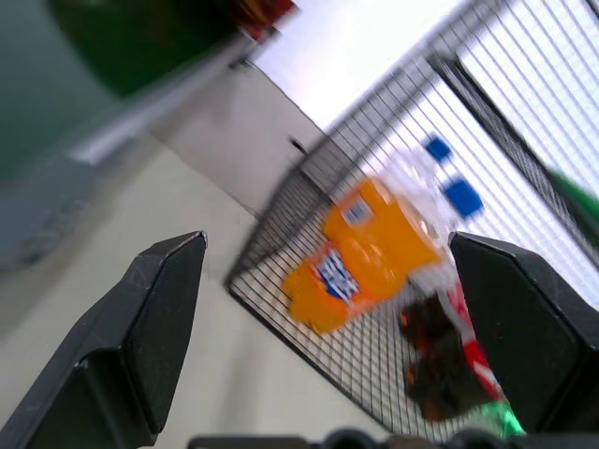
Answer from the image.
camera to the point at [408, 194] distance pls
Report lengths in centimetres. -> 26.9 cm
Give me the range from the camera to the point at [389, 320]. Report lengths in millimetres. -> 413 mm
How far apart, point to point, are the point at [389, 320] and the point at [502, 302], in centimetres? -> 34.9 cm
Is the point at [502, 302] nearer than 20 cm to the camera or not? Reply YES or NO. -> YES
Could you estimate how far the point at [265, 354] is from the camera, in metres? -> 0.249 m
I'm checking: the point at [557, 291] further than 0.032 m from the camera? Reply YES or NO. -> YES
